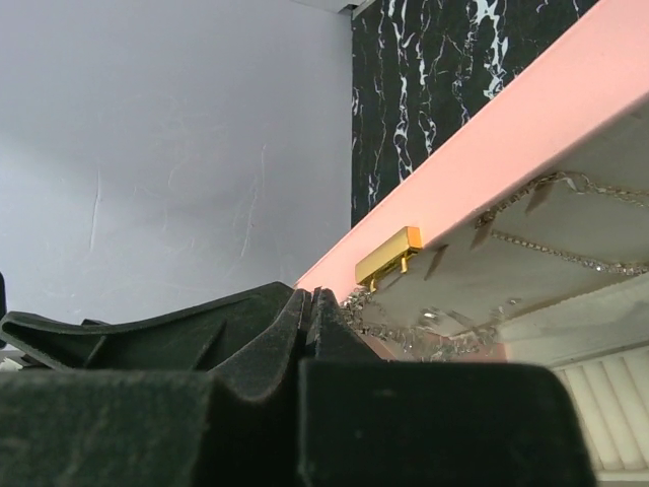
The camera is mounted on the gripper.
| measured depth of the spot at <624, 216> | 14.3 centimeters |
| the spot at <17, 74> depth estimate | 49.5 centimeters |
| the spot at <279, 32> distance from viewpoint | 63.9 centimeters |
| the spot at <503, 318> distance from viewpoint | 23.9 centimeters |
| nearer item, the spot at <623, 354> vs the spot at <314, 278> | the spot at <314, 278> |
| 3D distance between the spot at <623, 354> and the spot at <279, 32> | 59.0 centimeters |
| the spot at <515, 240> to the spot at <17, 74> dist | 56.6 centimeters |
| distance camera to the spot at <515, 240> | 15.1 centimeters |
